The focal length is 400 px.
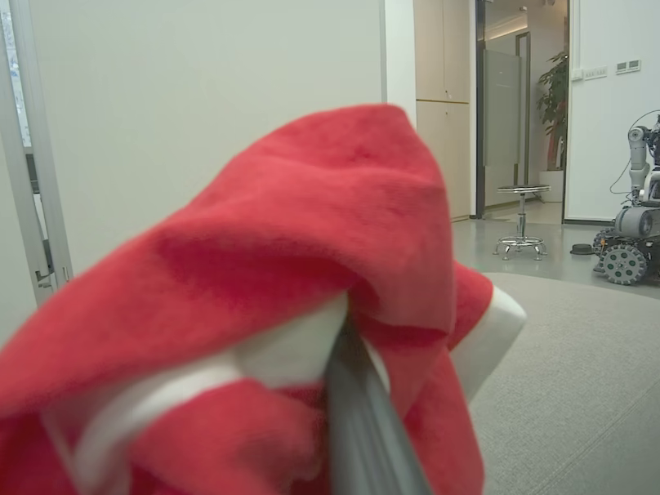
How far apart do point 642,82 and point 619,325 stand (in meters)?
3.532

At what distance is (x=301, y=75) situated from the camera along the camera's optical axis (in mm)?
1169

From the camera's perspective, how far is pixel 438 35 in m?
3.974

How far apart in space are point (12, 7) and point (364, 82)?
967 millimetres

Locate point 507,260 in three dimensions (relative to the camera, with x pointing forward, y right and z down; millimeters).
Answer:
(2820, 1184, 93)

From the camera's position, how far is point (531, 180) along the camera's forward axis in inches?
170.47

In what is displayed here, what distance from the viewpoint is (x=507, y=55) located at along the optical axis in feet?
13.767

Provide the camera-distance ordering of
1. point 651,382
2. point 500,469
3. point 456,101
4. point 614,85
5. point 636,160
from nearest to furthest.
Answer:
point 500,469, point 651,382, point 636,160, point 614,85, point 456,101

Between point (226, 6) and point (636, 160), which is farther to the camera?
point (636, 160)

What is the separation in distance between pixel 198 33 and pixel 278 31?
0.798 ft

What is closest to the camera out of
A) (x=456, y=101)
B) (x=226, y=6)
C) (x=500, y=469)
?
(x=500, y=469)

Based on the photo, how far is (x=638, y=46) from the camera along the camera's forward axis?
3320 mm

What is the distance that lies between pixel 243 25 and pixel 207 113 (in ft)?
0.863

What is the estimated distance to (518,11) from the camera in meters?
4.065

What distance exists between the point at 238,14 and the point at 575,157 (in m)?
3.681

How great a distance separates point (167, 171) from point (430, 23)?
3.773 meters

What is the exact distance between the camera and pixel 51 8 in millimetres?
756

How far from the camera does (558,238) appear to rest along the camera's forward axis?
10.888 ft

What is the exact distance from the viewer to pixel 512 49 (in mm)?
4187

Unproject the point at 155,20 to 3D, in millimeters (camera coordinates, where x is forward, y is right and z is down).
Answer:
(893, -409, -534)

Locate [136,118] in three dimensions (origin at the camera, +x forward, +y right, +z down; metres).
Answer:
(0.886, -0.449, -0.300)

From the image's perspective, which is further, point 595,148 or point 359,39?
point 595,148

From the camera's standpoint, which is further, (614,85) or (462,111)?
(462,111)
